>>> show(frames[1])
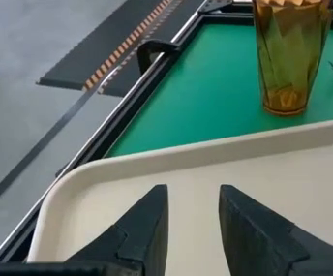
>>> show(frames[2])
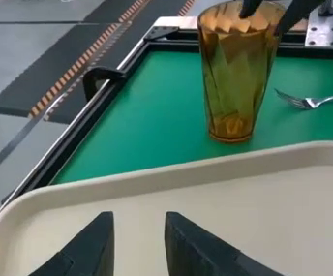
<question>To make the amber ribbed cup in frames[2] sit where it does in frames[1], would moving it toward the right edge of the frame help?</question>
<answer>Yes.</answer>
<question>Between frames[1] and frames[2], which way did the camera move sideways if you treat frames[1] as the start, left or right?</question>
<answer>Right.</answer>
